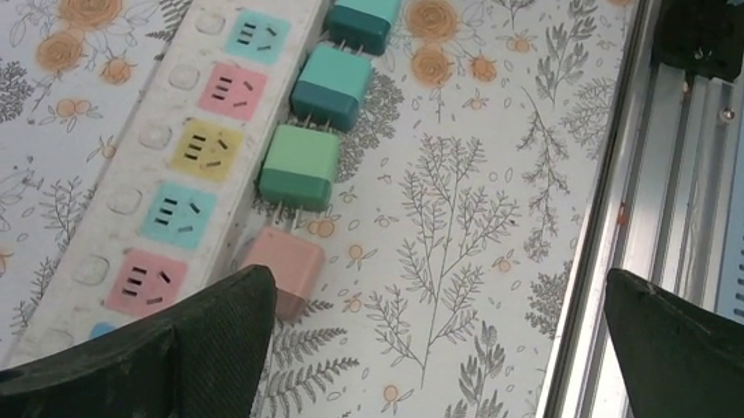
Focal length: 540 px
Query: Estimate the socket @ (181, 210)'s real width, not how big it looks in the image. Give it in centimetres.
Result: about 3.3 centimetres
Query: Quick check: how far is the pink plug @ (293, 258) from the socket @ (181, 210), in centimetres?
Result: about 6.9 centimetres
